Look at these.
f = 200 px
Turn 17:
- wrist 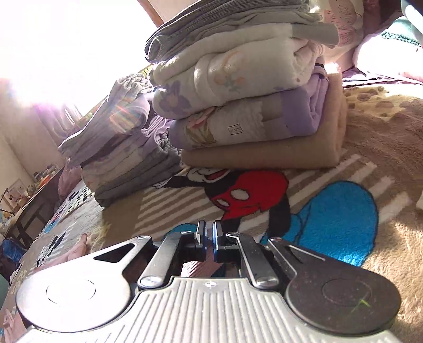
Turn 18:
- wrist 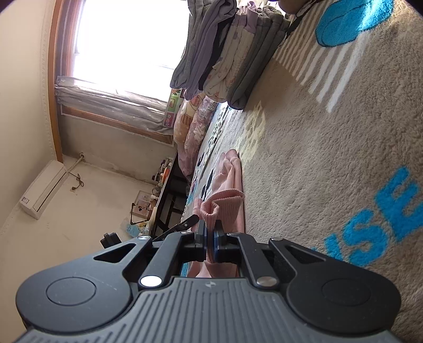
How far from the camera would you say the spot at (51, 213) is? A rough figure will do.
180 cm.
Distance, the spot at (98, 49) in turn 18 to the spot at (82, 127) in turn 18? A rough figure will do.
106 cm.
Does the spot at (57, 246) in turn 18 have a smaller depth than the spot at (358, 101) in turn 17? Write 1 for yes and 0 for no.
0
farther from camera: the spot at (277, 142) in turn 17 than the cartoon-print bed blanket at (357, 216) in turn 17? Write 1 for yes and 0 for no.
1
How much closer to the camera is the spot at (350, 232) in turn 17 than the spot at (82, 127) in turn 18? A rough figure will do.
201 cm.
